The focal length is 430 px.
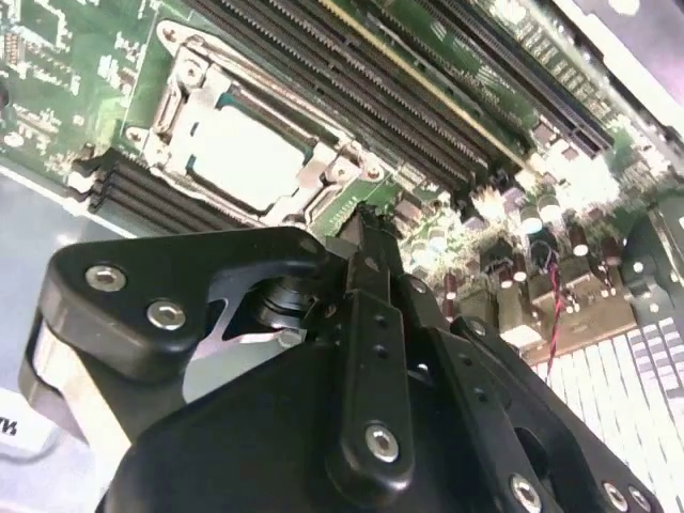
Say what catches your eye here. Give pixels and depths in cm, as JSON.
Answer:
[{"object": "cpu cover", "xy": [315, 172], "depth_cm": 18.2}]

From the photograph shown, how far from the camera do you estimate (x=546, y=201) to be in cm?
17.3

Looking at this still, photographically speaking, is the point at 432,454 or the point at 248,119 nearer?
the point at 432,454

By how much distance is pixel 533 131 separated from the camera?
6.16 inches

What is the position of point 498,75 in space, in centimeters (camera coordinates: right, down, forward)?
(5.4, -6.1, 14.3)

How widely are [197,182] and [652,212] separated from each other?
19.8cm

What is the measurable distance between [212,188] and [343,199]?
0.206ft

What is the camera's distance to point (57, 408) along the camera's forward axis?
0.076 m

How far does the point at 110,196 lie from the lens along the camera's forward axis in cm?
21.8

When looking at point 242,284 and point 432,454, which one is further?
point 242,284

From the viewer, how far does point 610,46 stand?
71 millimetres

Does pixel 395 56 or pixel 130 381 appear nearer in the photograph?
pixel 130 381

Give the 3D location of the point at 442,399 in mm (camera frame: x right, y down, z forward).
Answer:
(20, 28, 82)

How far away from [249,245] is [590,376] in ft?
0.526

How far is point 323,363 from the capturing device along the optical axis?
0.081 m

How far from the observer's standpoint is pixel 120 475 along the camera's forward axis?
5.1 centimetres

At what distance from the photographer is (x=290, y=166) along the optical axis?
0.180 metres

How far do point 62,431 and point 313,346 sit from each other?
0.155 m
